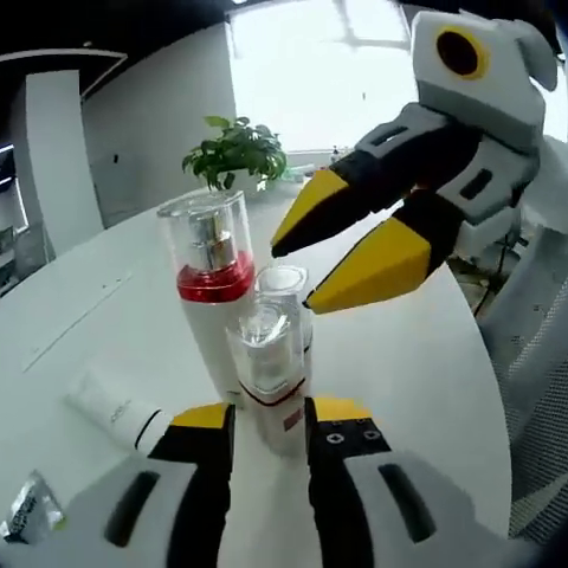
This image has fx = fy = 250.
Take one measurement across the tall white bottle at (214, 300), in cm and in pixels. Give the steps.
Physical span ≈ 3.7 cm
Edge pixels: (183, 309), (251, 291)
Apparent span = √((251 − 183)² + (309 − 291)²) = 70 px
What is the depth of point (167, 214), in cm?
10.4
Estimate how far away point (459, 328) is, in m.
0.223
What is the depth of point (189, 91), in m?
1.943
